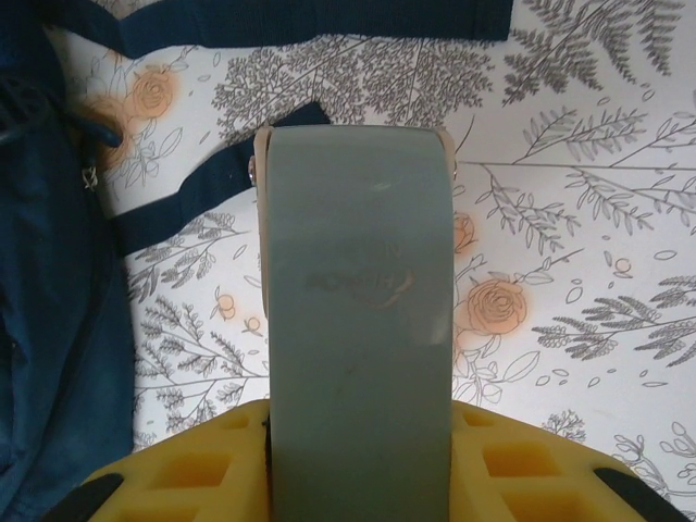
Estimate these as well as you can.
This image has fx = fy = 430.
point x=157, y=402 depth estimate (inches):
10.0
which nearer point x=364, y=128 or point x=586, y=58:
point x=364, y=128
lens-to-point x=16, y=195 distance (inches):
7.6
true distance point x=157, y=402 to point x=586, y=58 (inches):
11.4
depth offset point x=521, y=194 relative to point x=392, y=504 (inches):
4.6
point x=90, y=357 camera range (inches):
8.8
3D distance between point x=16, y=195 and point x=521, y=194 (inches):
9.1
